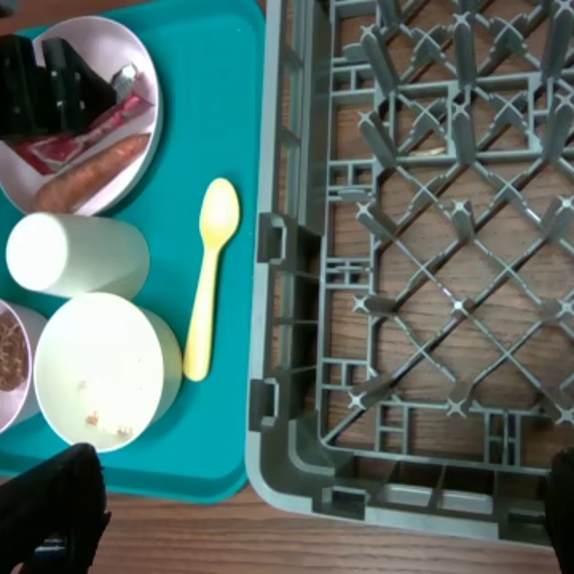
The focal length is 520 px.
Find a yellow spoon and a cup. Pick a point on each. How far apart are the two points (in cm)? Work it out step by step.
Yellow spoon: pixel (220, 208), depth: about 40.8 cm
Cup: pixel (75, 254), depth: about 36.5 cm
Gap across the image: about 10.2 cm
Depth gap = 40.8 - 36.5 = 4.3 cm
Distance = sqrt(gap across the image^2 + depth gap^2) = sqrt(10.2^2 + 4.3^2) = 11.1 cm
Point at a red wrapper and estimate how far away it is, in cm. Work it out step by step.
Location: (50, 152)
Edge pixels: (25, 160), (151, 108)
Apparent size = sqrt((151 - 25)^2 + (160 - 108)^2) = 136 px
True size: about 11.6 cm
Distance = focal length * true size / apparent size = 520 * 11.6 / 136 = 44.4 cm
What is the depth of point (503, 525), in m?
0.253
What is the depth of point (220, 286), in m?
0.413
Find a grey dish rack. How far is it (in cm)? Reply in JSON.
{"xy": [496, 102], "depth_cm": 34.7}
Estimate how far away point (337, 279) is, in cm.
37.6
